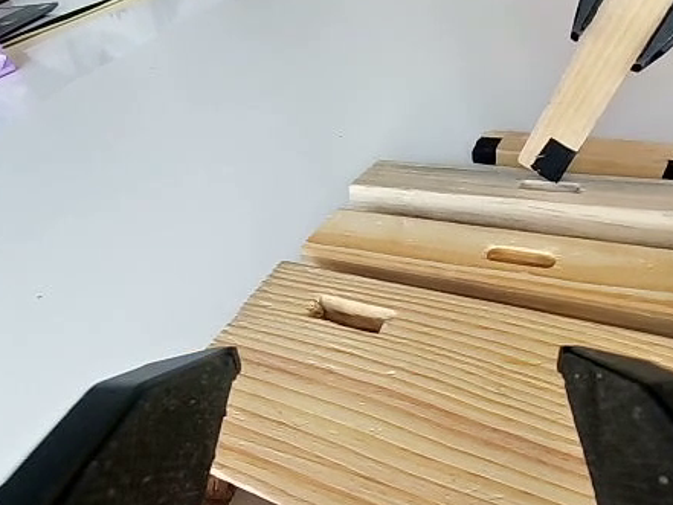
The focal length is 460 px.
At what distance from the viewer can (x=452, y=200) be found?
249mm

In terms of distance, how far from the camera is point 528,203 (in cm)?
23.2

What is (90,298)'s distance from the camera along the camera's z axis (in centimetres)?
27.9

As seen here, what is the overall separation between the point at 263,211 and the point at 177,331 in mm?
102

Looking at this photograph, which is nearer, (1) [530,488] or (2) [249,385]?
(1) [530,488]

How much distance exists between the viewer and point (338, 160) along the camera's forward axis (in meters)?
0.341

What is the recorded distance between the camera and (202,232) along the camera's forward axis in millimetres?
307

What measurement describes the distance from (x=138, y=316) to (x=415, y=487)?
0.185m

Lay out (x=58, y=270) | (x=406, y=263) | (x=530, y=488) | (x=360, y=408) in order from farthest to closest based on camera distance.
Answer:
(x=58, y=270) → (x=406, y=263) → (x=360, y=408) → (x=530, y=488)

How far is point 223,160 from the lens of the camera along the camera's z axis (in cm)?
37.3

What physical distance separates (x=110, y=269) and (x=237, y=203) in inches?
3.42

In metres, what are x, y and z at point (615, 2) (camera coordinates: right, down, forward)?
(0.112, -0.099, 0.193)

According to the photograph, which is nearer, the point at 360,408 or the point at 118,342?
the point at 360,408

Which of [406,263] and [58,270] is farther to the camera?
[58,270]

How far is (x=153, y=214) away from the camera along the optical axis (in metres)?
0.336

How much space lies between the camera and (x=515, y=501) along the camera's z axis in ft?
0.406

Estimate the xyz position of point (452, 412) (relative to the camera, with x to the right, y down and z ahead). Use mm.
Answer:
(40, 55, 150)

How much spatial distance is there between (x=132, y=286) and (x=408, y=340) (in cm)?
17.9

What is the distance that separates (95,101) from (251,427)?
18.06 inches

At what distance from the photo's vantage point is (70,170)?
0.409 m

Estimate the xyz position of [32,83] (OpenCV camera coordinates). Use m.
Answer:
(-0.342, -0.187, 0.605)

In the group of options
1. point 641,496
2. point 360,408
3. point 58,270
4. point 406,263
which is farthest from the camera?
point 58,270

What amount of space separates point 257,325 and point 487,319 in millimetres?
97
